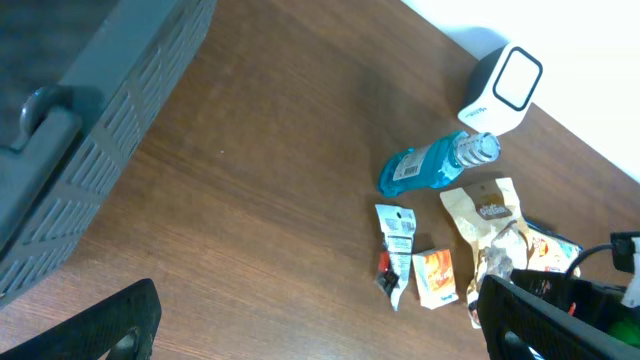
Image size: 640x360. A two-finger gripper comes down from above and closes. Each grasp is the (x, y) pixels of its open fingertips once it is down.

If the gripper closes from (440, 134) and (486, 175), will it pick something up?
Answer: Yes

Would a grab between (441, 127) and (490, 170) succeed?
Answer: Yes

